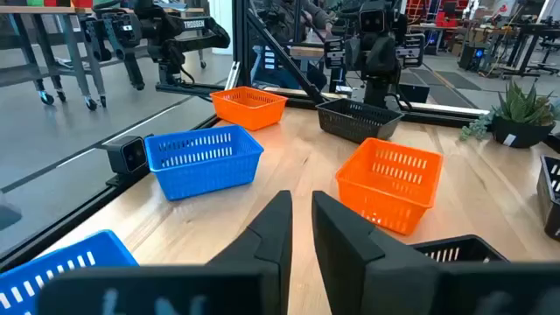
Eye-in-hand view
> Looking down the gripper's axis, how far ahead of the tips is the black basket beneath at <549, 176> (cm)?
25.0 centimetres
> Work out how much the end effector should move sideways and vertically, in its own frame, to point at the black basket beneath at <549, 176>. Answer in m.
0.351 metres to the right; 0.101 metres down
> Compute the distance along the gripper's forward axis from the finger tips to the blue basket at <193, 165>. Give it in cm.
24.4 centimetres
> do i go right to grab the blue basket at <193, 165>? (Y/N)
N
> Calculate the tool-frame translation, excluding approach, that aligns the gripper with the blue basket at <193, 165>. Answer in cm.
12.3 centimetres to the left; 8.3 centimetres down
